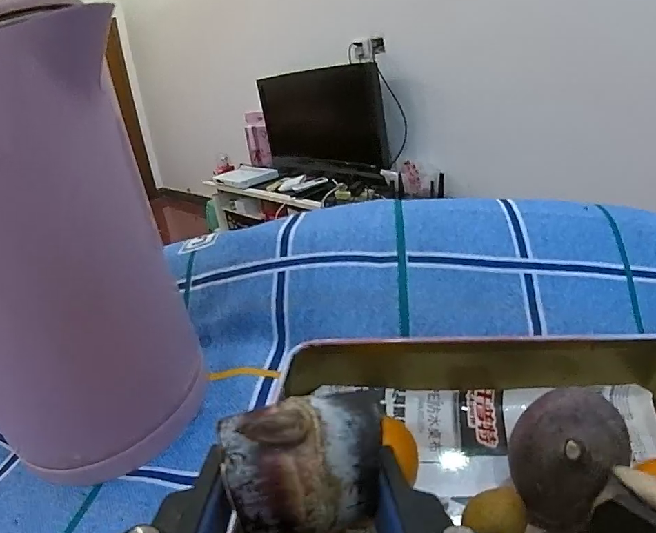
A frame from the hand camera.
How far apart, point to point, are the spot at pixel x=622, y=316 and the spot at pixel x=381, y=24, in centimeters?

165.6

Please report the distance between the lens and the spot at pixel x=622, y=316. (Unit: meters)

0.219

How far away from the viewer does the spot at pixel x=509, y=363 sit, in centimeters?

18.1

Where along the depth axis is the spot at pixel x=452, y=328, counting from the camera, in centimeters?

23.0

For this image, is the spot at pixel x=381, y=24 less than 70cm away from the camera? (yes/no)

no

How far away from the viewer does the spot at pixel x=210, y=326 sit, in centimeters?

27.9

